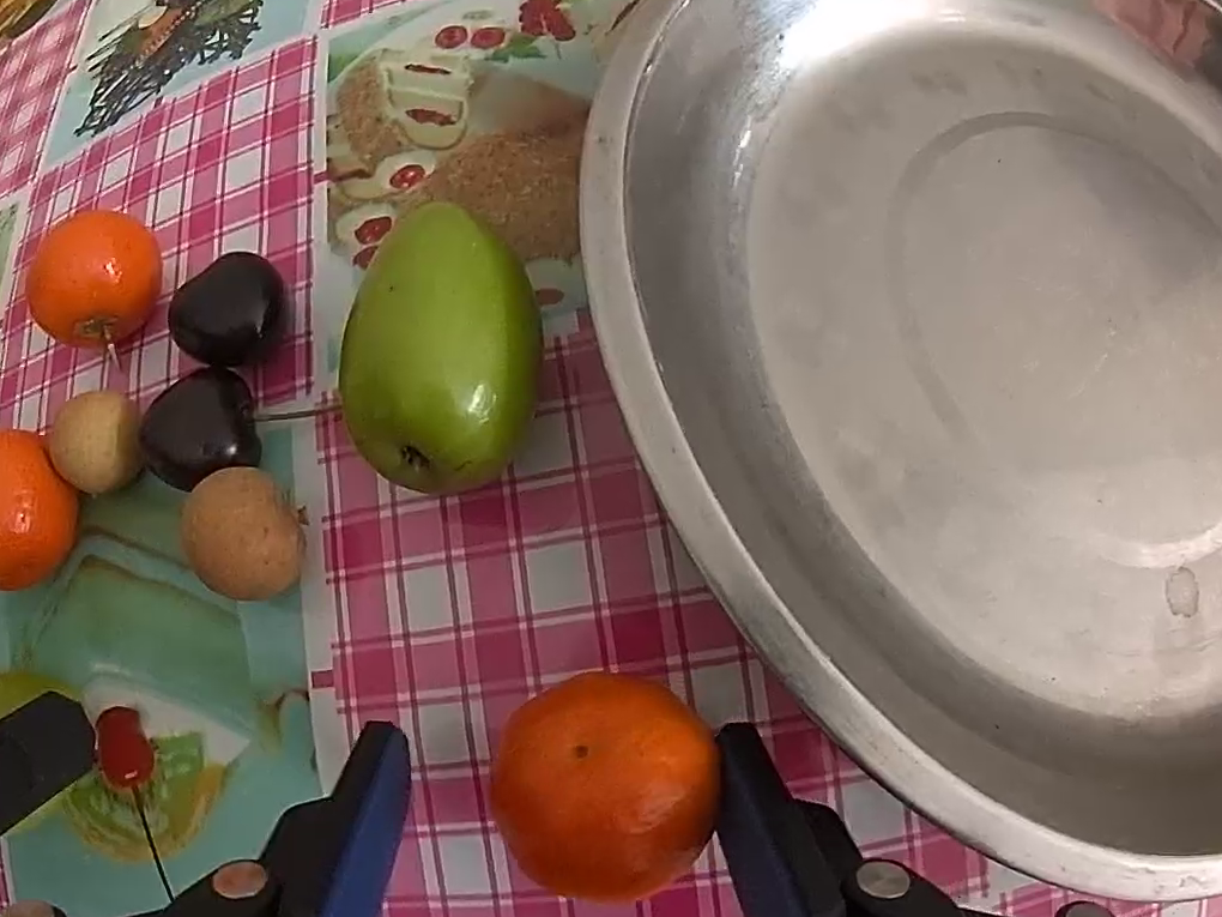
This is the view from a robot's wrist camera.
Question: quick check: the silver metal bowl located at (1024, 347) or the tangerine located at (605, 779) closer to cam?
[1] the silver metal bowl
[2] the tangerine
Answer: [2]

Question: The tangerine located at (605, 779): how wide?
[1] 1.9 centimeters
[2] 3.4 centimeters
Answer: [2]

